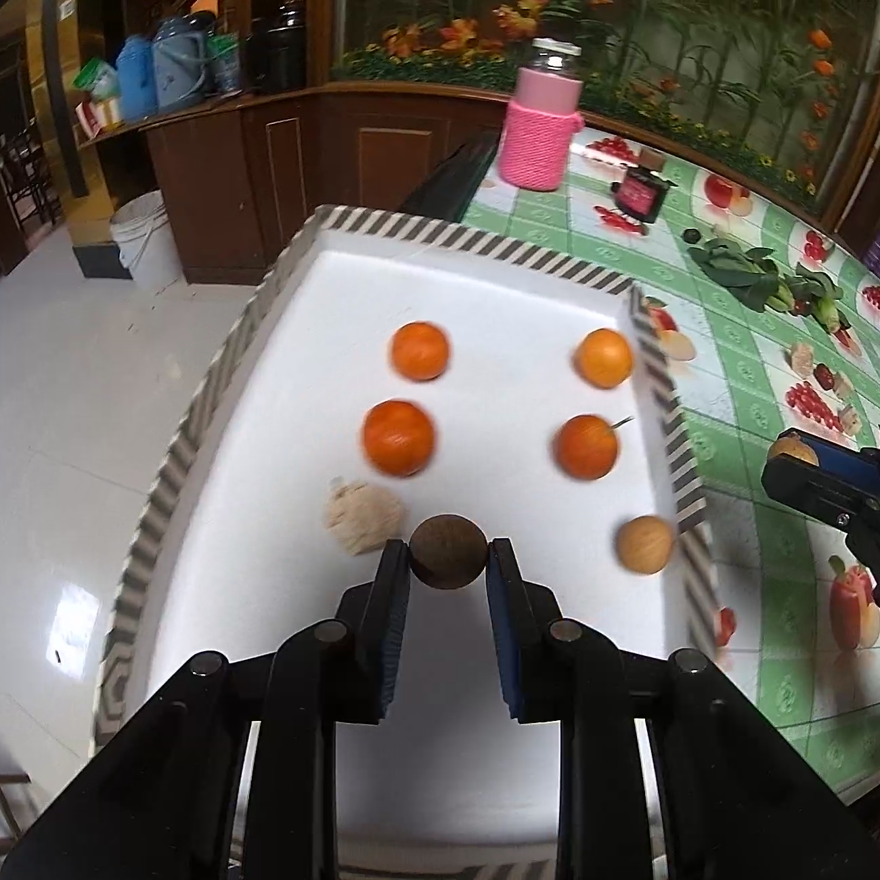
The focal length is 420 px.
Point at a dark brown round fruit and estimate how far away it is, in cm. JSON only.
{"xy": [449, 548], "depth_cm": 11.3}
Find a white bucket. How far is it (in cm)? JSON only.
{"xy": [141, 230], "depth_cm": 112.6}
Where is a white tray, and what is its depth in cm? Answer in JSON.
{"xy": [250, 566], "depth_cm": 14.9}
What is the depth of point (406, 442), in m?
0.166
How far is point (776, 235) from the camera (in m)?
0.445
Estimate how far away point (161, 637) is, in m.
0.123
